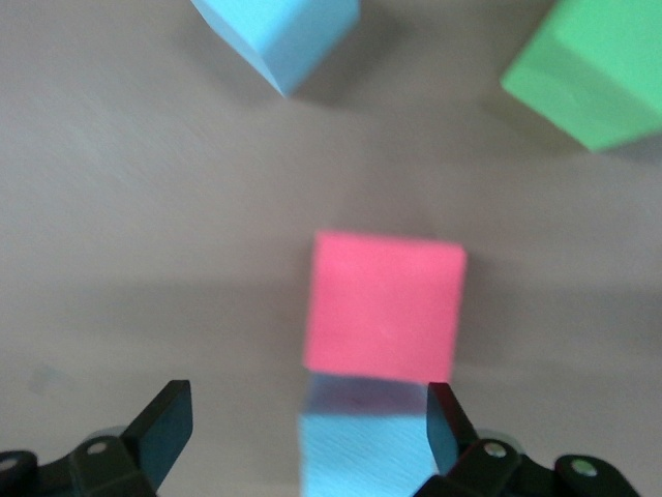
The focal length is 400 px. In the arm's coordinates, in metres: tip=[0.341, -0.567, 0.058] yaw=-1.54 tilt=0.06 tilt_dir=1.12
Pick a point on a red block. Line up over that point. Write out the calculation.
Red block: pixel (383, 304)
Spot straight below the gripper: (322, 353)
Offset right in the picture ≈ 0.031 m
Offset up in the picture ≈ 0.039 m
Picture right, in the arm's axes = (cos(yaw), sin(yaw)) = (cos(-1.54), sin(-1.54)) = (0.031, -1.000)
Picture up, in the arm's axes = (-sin(yaw), cos(yaw)) = (1.000, 0.031)
Move = offset right * picture right + offset up * picture up = 0.031 * (0.031, -1.000) + 0.039 * (1.000, 0.031) = (0.040, -0.030) m
New position = tip + move = (0.341, -0.567) + (0.040, -0.030) = (0.381, -0.597) m
Distance to move = sqrt(0.040^2 + (-0.030)^2) = 0.050 m
Lined up before moving (within 0.02 m)? 0.050 >= 0.02, so no
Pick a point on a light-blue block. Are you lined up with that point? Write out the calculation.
Light-blue block: pixel (362, 460)
Spot straight below the gripper: (322, 353)
Offset right in the picture ≈ 0.022 m
Offset up in the picture ≈ -0.031 m
Picture right, in the arm's axes = (cos(yaw), sin(yaw)) = (cos(-1.54), sin(-1.54)) = (0.031, -1.000)
Picture up, in the arm's axes = (-sin(yaw), cos(yaw)) = (1.000, 0.031)
Move = offset right * picture right + offset up * picture up = 0.022 * (0.031, -1.000) + (-0.031) * (1.000, 0.031) = (-0.030, -0.023) m
New position = tip + move = (0.341, -0.567) + (-0.030, -0.023) = (0.311, -0.590) m
Distance to move = sqrt((-0.030)^2 + (-0.023)^2) = 0.038 m
Lined up (within 0.02 m)? 0.038 >= 0.02, so no
